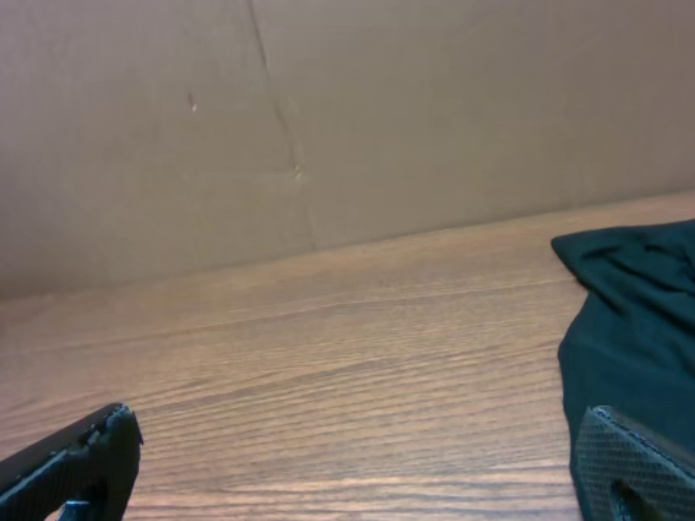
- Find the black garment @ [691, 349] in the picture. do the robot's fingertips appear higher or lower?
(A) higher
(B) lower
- B
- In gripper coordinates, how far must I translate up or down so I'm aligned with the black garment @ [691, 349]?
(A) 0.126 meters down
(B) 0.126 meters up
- A
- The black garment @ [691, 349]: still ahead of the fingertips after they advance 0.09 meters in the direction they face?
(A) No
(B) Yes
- B
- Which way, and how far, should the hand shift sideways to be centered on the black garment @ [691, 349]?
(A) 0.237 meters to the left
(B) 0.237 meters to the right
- B
